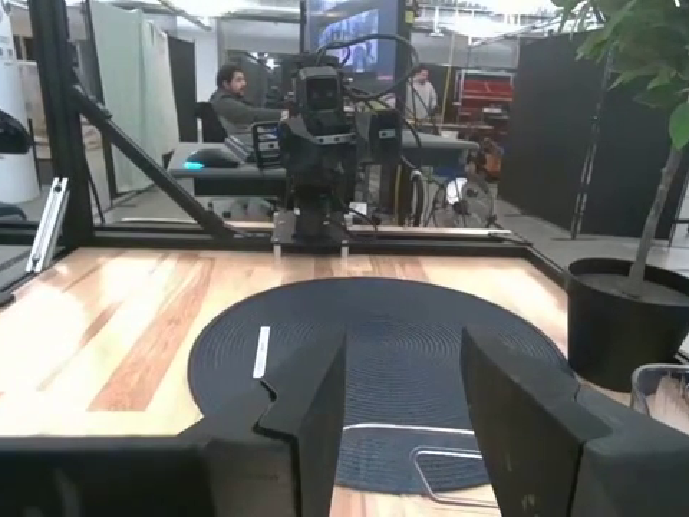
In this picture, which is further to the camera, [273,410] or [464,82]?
[464,82]

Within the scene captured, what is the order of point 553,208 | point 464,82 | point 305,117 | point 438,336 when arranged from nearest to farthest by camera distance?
point 438,336
point 305,117
point 553,208
point 464,82

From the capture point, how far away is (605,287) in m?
0.437

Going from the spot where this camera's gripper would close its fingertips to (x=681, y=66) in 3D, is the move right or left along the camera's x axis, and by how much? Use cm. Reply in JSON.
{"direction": "right", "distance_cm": 24.2}

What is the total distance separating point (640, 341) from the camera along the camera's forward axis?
15.41 inches

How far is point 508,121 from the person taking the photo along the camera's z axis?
4807 millimetres

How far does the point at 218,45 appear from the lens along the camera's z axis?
14.628ft

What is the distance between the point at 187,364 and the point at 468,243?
1.698 feet

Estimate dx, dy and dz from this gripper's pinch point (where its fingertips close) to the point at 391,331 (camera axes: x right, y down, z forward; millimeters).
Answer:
(37, 60, 405)

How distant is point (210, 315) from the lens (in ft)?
1.755

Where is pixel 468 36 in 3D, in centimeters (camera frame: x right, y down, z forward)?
(127.6, -227.5, 474.0)

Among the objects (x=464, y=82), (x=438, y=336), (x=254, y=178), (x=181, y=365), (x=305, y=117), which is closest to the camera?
(x=181, y=365)

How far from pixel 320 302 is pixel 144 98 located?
400.5 centimetres

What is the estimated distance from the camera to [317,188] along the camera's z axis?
2.407 ft

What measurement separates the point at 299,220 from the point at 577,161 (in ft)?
12.441

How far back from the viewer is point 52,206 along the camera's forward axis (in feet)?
2.213

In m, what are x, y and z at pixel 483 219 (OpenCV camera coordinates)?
(1.049, -0.298, 3.495)

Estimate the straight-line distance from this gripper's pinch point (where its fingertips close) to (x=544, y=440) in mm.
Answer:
45

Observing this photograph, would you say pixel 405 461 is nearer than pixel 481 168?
Yes

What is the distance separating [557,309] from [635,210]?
12.860 ft

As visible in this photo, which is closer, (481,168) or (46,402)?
(46,402)

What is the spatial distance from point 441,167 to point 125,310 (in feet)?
2.987

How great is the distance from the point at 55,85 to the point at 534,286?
2.376 ft

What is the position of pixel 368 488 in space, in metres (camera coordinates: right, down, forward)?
(0.016, 0.152, 0.306)

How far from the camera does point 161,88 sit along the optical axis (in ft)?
14.190

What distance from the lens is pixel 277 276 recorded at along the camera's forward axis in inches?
25.69

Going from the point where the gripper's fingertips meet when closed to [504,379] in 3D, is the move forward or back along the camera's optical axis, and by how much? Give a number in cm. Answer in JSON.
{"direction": "back", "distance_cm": 2.9}
